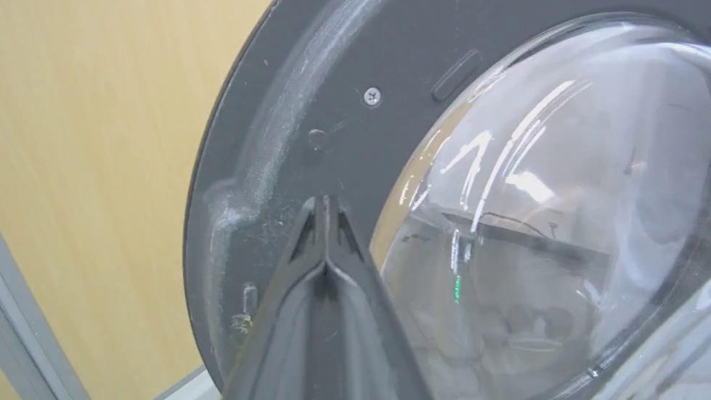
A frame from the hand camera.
Determine the additional camera distance of the point at 113,263 over the wood panel wall at 52,152. No need to be exact. -> 0.10 metres
How far away does the point at 116,152 sit from the point where this was shot? No need to be exact. -> 0.54 metres
At what distance from the camera does the point at 23,385 appear? No need to be exact. -> 0.52 metres
